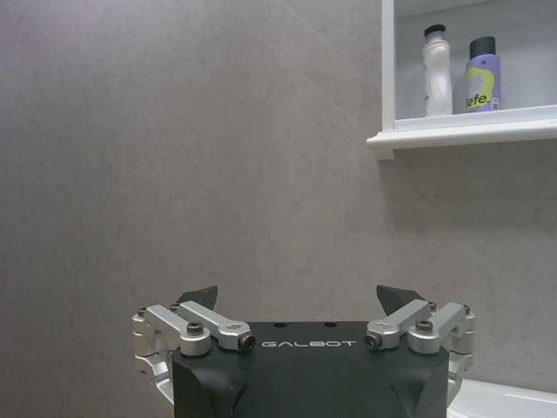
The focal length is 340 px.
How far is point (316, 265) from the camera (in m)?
0.65
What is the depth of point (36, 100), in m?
0.97
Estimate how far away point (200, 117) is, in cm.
75.5
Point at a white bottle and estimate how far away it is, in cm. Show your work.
Position in the image: (436, 48)
Opposite edges: (435, 25), (439, 114)
Span in the image = √((439 − 435)² + (114 − 25)²) = 89 px
Real span ≈ 13.7 cm
Distance from the camera = focal length × real span ÷ span in the image = 340 × 13.7 ÷ 89 = 52.3 cm
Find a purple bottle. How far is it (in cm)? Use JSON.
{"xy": [484, 64], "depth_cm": 49.0}
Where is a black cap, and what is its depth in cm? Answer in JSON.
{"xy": [484, 45], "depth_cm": 49.4}
